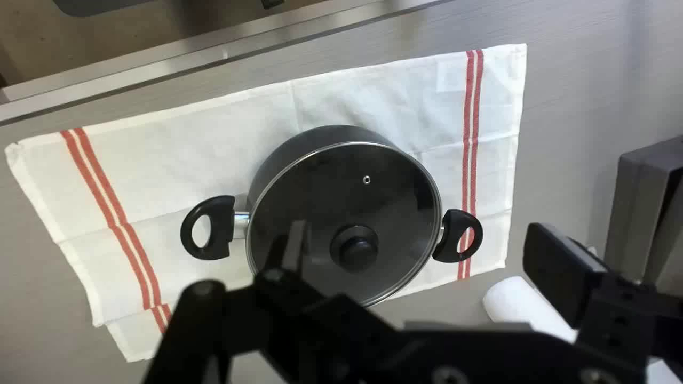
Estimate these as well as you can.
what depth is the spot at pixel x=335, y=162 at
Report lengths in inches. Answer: 17.4
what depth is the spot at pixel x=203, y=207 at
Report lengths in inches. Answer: 17.1
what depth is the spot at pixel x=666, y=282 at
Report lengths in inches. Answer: 29.9
